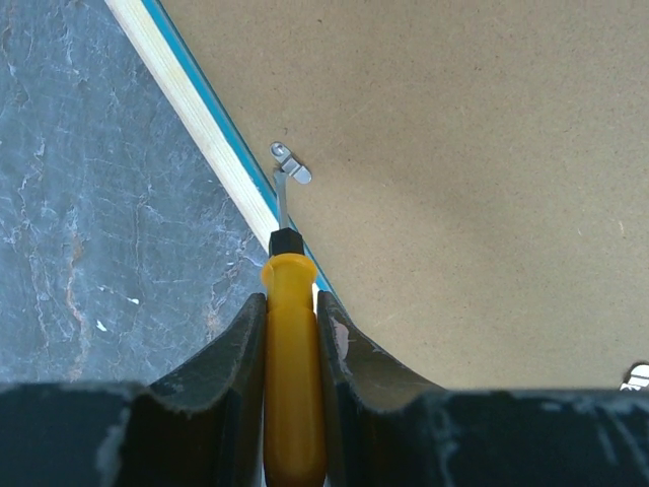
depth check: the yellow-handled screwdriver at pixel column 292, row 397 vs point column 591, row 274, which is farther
point column 591, row 274

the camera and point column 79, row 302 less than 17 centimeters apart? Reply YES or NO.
NO

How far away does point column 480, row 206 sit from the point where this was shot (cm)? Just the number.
18.8

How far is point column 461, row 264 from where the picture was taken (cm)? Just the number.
20.4

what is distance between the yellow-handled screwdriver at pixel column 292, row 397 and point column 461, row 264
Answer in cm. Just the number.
12.7

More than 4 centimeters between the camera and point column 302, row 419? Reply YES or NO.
YES

